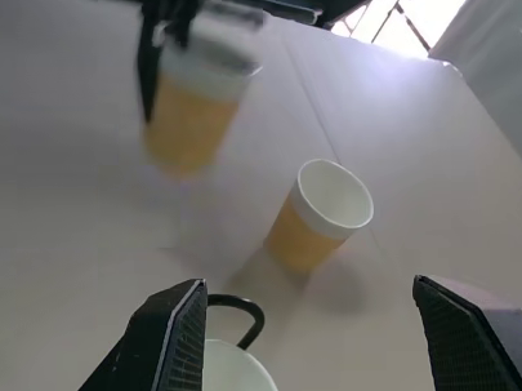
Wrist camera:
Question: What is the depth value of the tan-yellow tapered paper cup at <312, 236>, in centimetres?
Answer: 42.7 centimetres

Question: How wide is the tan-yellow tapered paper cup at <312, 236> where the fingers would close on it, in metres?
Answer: 0.059 metres

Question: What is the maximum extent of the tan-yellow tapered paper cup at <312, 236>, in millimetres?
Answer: 100 millimetres

